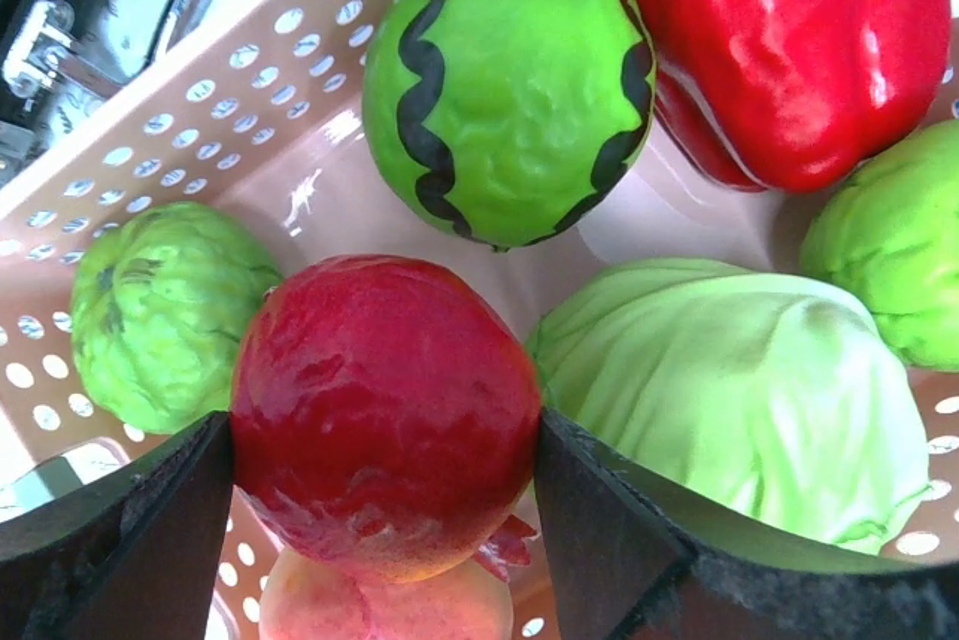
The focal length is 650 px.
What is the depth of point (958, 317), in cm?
15.5
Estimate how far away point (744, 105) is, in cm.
17.0
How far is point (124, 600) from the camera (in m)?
0.09
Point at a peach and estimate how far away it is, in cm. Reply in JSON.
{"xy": [360, 639], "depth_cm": 18.2}
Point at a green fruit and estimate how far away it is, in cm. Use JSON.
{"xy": [509, 75], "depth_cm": 15.0}
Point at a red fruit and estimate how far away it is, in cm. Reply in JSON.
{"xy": [387, 400], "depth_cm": 11.9}
